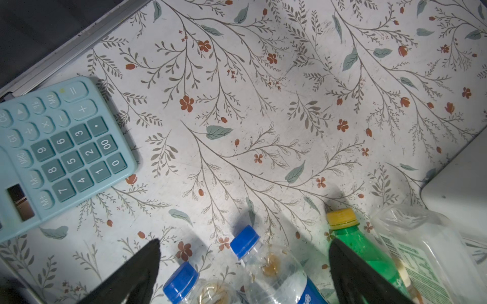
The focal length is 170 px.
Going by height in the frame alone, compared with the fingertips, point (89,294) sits lower.
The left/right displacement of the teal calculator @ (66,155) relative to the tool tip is 0.178 m to the left.
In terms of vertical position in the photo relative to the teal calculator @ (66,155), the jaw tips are further down.
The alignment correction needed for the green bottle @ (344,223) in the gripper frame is 0.113 m to the right and 0.063 m down.
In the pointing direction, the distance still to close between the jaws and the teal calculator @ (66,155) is 0.094 m.
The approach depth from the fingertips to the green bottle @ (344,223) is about 0.074 m.
